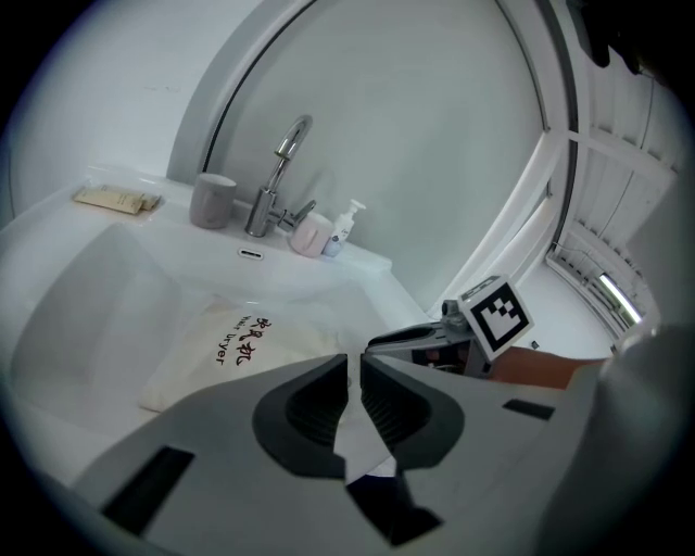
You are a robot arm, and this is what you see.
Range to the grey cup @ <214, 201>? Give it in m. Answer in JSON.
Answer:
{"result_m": 0.234}
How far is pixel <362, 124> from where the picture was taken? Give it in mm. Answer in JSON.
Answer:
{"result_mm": 423}
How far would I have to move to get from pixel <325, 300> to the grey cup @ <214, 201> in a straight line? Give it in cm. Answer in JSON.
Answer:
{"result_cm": 36.1}
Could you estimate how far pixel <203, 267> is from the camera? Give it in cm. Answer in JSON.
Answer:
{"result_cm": 28.1}
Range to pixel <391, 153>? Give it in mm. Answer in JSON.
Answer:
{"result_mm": 519}
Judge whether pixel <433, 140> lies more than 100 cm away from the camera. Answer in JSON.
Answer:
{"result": false}
